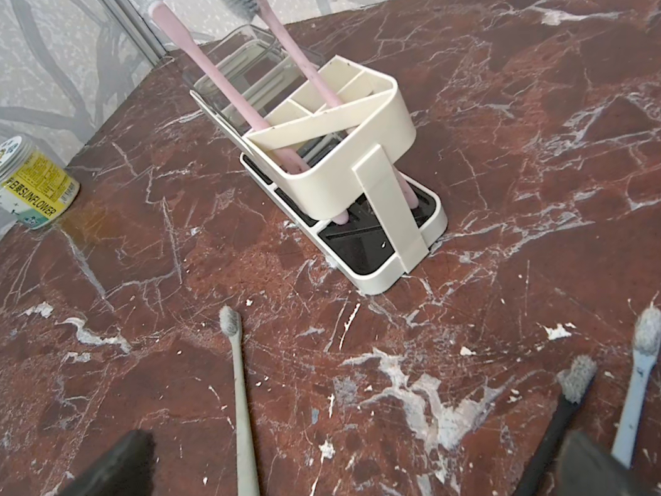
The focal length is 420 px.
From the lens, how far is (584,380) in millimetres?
201

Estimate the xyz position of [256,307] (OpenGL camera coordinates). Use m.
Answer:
(-0.057, -0.041, -0.338)

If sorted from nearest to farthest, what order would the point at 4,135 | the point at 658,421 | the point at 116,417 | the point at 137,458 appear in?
the point at 137,458, the point at 658,421, the point at 116,417, the point at 4,135

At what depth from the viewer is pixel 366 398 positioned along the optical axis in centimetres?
26.0

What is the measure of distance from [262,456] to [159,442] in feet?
0.277

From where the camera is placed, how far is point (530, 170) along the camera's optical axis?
0.294 m

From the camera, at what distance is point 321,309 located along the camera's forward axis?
0.309 metres

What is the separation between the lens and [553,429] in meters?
0.206

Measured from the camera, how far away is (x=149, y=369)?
350mm

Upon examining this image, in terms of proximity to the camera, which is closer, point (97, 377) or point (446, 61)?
point (97, 377)

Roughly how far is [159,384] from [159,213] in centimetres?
19.8

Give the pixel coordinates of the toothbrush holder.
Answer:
(336, 134)

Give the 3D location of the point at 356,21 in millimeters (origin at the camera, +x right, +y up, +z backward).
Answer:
(34, 280, -535)

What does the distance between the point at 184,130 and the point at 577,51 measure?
46.6 centimetres

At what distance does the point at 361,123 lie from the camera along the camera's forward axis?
237 millimetres

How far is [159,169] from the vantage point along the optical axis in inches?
20.96

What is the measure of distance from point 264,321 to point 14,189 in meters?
0.415

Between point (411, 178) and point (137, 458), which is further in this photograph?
point (411, 178)
